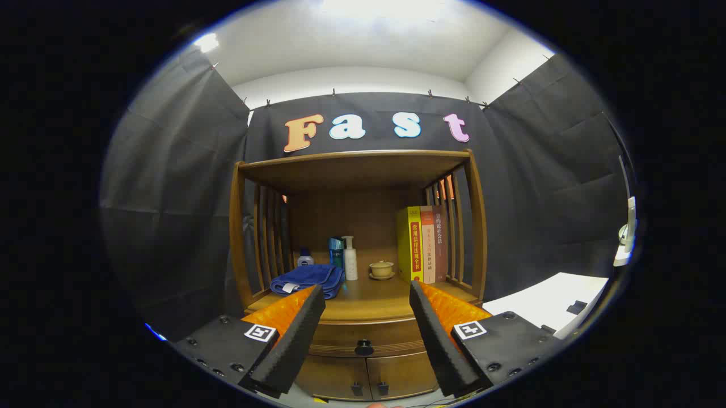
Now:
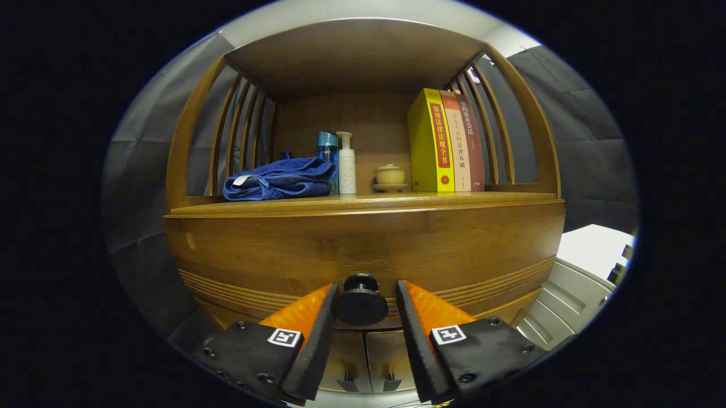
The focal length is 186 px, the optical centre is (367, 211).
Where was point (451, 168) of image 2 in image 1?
[421, 271]
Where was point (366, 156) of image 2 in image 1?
[364, 251]
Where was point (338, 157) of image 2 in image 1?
[344, 256]
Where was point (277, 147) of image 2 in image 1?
[294, 237]
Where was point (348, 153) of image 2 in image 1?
[351, 253]
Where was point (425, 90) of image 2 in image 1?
[408, 209]
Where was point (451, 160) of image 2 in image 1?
[422, 266]
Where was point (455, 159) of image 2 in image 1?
[425, 264]
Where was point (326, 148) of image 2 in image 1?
[336, 251]
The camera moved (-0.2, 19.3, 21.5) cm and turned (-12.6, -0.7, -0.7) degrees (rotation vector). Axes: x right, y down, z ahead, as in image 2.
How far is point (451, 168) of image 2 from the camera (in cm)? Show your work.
Same point in image 1: (421, 271)
Lens distortion: too large to triangulate
Estimated depth ≈ 34.4 cm
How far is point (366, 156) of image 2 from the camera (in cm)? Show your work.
Same point in image 1: (364, 251)
Lens distortion: too large to triangulate
Estimated depth ≈ 50.9 cm
